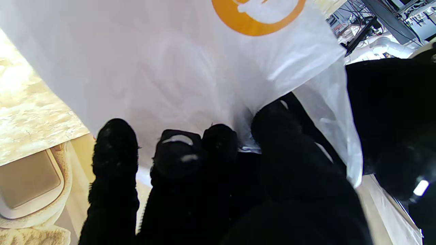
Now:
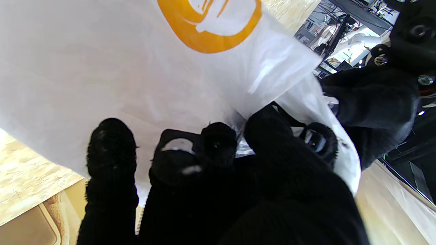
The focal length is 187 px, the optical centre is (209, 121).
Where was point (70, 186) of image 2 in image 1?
[76, 138]
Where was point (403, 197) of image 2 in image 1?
[383, 204]
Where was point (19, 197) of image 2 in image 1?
[30, 139]
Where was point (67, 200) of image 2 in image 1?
[72, 150]
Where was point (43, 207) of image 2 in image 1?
[50, 152]
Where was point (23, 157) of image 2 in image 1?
[40, 101]
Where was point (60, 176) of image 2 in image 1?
[69, 126]
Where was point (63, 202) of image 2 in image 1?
[68, 151]
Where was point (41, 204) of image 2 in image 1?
[48, 149]
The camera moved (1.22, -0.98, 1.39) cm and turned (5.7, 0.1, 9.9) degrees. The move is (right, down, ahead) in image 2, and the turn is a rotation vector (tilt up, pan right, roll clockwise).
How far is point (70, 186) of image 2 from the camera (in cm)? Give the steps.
Same point in image 1: (76, 138)
Lens distortion: small
Without the rotation = (76, 138) rotated by (-5.7, -0.1, -9.9) degrees = (79, 180)
Shift in x = 79 − 70 = 9 px, too small to triangulate
Depth by eye ≈ 40.8 cm
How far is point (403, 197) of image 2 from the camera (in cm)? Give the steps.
Same point in image 1: (383, 204)
Lens distortion: too large to triangulate
Depth by eye ≈ 78.5 cm
